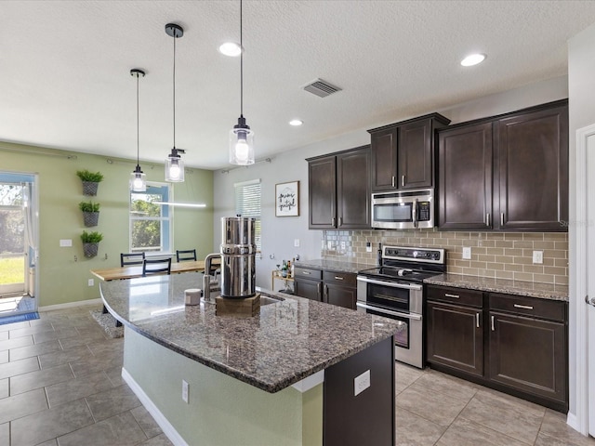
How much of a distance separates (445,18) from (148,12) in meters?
1.85

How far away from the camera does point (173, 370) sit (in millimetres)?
2068

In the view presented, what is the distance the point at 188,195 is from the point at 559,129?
6.43 metres

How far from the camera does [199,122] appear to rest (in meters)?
3.95

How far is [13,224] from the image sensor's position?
5.26 metres

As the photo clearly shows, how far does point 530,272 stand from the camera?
9.60ft

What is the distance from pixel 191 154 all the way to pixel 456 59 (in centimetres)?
457

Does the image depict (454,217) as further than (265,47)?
Yes

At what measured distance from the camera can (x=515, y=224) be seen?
2740 mm

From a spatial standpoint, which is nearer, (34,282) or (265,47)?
(265,47)

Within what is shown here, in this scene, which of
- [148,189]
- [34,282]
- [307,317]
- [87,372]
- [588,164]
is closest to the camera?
[307,317]

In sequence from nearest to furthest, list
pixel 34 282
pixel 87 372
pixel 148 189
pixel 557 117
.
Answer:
1. pixel 557 117
2. pixel 87 372
3. pixel 34 282
4. pixel 148 189

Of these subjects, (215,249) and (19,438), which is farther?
(215,249)

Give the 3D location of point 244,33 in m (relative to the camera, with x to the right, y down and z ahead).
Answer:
(-0.37, -1.29, 2.15)

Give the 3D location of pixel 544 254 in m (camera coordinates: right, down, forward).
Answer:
(2.23, 0.28, 2.85)

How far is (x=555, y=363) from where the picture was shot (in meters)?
2.37

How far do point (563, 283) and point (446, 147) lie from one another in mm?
1588

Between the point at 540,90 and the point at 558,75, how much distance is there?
16 cm

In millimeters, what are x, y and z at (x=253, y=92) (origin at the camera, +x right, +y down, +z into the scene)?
(-435, -1288, 3102)

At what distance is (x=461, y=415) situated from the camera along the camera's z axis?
238 cm

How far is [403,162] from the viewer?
3428 millimetres

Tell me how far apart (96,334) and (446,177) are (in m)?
4.66

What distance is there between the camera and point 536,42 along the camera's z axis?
2.25m
